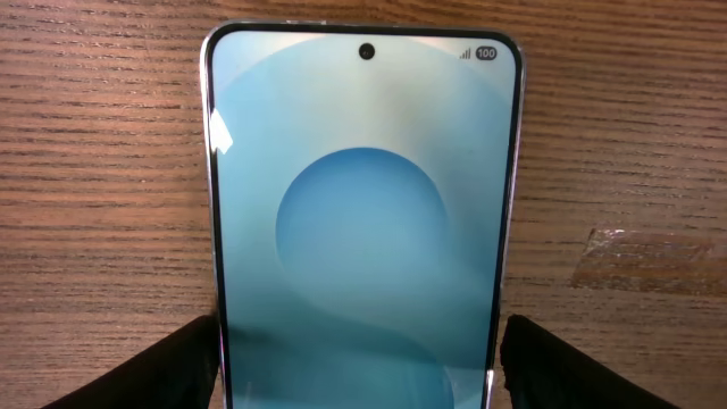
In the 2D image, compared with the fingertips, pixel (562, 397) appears lower.
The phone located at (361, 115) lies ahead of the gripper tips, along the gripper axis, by 0.9 centimeters.
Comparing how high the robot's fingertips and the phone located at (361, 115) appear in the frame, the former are lower.
